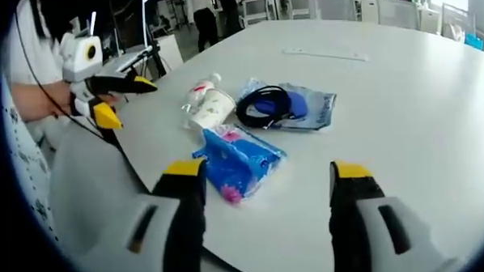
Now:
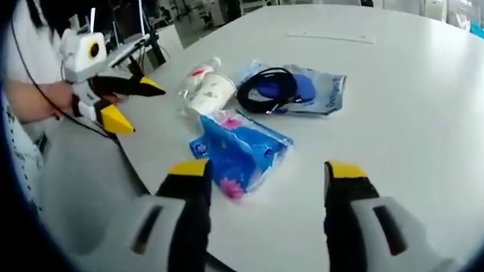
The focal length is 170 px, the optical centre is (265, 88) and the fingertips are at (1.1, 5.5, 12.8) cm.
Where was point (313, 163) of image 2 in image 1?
[304, 173]
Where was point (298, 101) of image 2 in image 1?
[291, 118]
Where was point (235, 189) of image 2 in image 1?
[234, 194]
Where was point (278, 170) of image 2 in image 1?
[272, 179]
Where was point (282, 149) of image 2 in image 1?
[275, 160]
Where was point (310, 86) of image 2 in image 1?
[303, 103]
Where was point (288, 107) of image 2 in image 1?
[282, 123]
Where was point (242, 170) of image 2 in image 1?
[240, 178]
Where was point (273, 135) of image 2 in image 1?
[268, 148]
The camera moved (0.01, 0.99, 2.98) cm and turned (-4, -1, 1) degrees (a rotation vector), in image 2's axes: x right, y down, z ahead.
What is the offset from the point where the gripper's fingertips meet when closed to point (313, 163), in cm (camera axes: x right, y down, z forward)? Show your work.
In image 1: (304, 173)
Lens distortion: too large to triangulate
Estimated depth ≈ 19.5 cm
Right of the camera ≈ 6.1 cm
Down from the camera ≈ 9.6 cm
Offset = (right, down, depth) − fingertips = (6.1, 9.6, 19.5) − (1.1, 5.5, 12.8) = (5.0, 4.1, 6.7) cm
Between the fingers? no
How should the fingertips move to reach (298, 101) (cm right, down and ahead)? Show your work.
In image 1: (291, 118)
Lens distortion: small
Without the rotation = (291, 118) rotated by (4, 1, -1) degrees = (294, 105)
Shift in x = 294 − 298 = -4 px, too small to triangulate
Estimated depth ≈ 28.2 cm
Right of the camera = (x − centre x) × depth ÷ focal length = (298 − 265) × 28.2 ÷ 170 = 5.5 cm
Down from the camera = (y − centre y) × depth ÷ focal length = (101 − 88) × 28.2 ÷ 170 = 2.2 cm
Offset = (right, down, depth) − fingertips = (5.5, 2.2, 28.2) − (1.1, 5.5, 12.8) = (4.4, -3.3, 15.4) cm
Between the fingers? no
